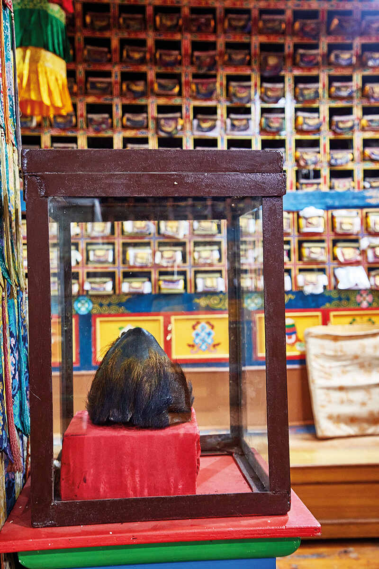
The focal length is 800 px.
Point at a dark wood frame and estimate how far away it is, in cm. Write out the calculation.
Position in the image: (153, 187)
Endpoints: (144, 152), (178, 517)
Apparent size = √((178 - 144)² + (517 - 152)²) = 367 px
Actual size ≈ 66.9 cm
Distance from the camera = focal length · actual size / apparent size = 800 · 66.9 / 367 = 145.8 cm
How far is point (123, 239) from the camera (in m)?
1.60
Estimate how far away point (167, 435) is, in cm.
150.6
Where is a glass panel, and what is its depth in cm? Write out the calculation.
Position in the image: (161, 302)
Endpoints: (127, 495), (165, 199)
Apparent size = √((165 - 127)² + (495 - 199)²) = 298 px
Actual size ≈ 59.6 cm
Distance from the camera = focal length · actual size / apparent size = 800 · 59.6 / 298 = 160.0 cm
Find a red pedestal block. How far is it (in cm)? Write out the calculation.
Position in the image: (128, 460)
Endpoints: (62, 463), (198, 458)
Apparent size = √((198 - 62)² + (463 - 458)²) = 136 px
Actual size ≈ 25.5 cm
Distance from the camera = focal length · actual size / apparent size = 800 · 25.5 / 136 = 150.0 cm
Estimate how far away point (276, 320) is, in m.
1.48
